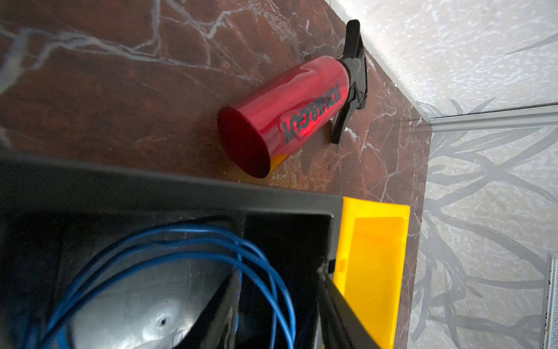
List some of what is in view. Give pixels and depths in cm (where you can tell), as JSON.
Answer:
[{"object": "red canister", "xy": [287, 115], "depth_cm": 11.8}, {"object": "cables", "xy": [187, 255]}]

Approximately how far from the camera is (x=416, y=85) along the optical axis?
0.413 metres

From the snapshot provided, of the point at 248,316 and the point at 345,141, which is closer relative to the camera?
the point at 248,316

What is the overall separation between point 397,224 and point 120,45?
236 mm

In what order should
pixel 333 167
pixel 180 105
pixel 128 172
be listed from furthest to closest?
pixel 333 167
pixel 180 105
pixel 128 172

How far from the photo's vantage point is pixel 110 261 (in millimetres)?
96

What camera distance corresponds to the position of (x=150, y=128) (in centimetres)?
10.9

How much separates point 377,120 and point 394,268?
206mm

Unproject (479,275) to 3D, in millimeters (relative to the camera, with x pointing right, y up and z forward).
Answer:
(493, -233, 478)

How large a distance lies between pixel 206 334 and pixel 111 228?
0.253 feet

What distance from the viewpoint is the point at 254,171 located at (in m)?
0.129

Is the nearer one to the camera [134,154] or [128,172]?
[128,172]

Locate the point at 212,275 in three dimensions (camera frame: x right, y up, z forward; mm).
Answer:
(-47, -68, 140)

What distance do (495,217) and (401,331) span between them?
341 millimetres

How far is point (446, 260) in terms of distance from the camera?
20.68 inches

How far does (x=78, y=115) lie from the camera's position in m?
0.091

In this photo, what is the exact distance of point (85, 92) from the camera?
0.303 ft

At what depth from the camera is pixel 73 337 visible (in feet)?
0.310
